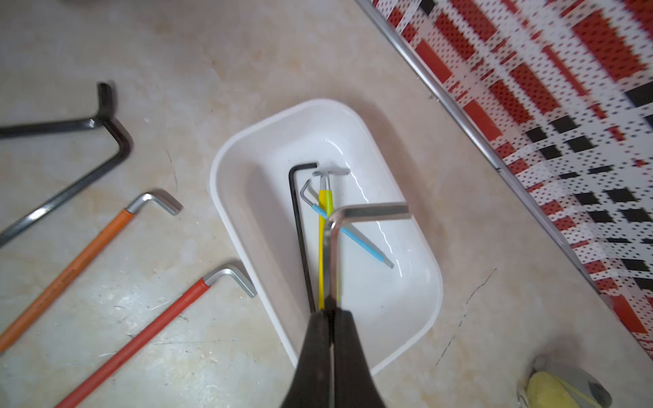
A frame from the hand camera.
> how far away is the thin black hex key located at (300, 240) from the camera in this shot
approximately 0.280 meters
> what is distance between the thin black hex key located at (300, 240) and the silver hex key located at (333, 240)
approximately 0.197 meters
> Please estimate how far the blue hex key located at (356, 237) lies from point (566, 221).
approximately 0.350 meters
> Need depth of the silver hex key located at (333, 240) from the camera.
approximately 0.088 meters
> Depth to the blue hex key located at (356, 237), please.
approximately 0.288 meters
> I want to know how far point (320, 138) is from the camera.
approximately 0.302 meters
